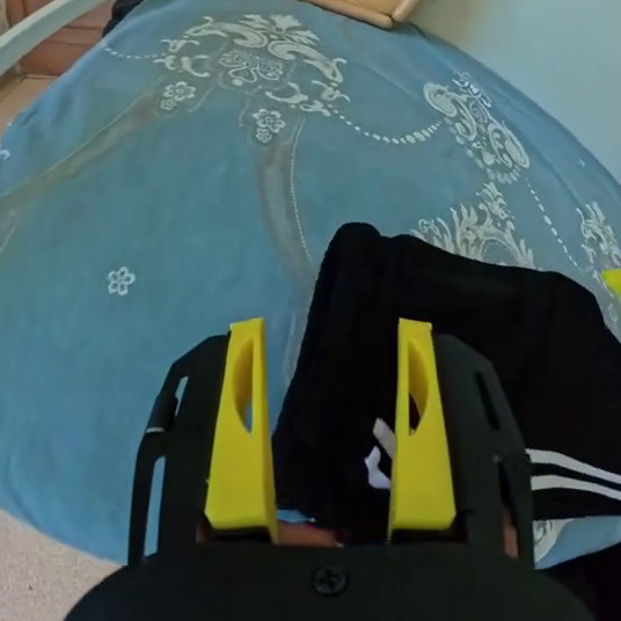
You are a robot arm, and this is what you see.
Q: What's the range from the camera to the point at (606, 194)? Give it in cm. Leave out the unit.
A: 79.2
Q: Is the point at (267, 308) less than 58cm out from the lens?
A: Yes
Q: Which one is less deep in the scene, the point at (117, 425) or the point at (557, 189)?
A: point at (117, 425)
